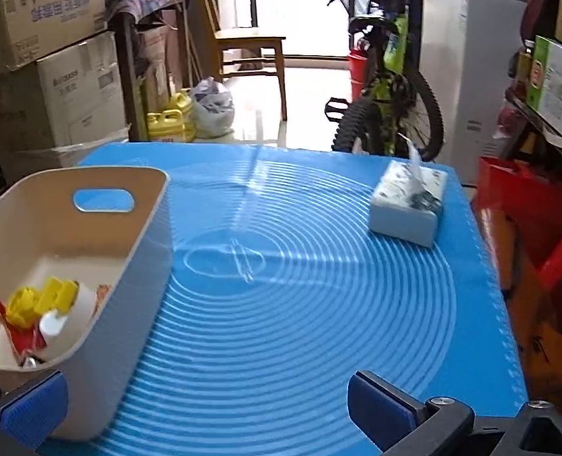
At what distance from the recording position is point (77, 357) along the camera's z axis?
25.8 centimetres

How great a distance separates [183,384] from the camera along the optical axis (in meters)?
0.370

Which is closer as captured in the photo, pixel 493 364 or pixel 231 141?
pixel 493 364

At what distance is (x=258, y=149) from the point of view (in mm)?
778

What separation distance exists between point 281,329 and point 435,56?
1.653 meters

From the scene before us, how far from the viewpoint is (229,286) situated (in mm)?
481

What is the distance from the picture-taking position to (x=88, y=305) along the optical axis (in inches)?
13.79

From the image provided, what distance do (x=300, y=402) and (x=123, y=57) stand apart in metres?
1.288

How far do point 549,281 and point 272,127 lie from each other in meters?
1.472

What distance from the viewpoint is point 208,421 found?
0.338m

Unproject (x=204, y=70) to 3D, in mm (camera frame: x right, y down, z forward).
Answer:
(-359, -786, 2073)

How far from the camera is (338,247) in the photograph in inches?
21.39

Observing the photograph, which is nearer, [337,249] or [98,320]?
[98,320]

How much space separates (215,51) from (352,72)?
702 mm

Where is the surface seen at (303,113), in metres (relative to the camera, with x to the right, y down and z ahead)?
(0.124, -0.589, 2.235)

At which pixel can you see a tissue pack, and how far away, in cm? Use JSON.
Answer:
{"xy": [406, 203], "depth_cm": 53.6}

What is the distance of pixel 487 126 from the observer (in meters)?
1.434

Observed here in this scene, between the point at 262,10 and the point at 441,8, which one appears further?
the point at 262,10
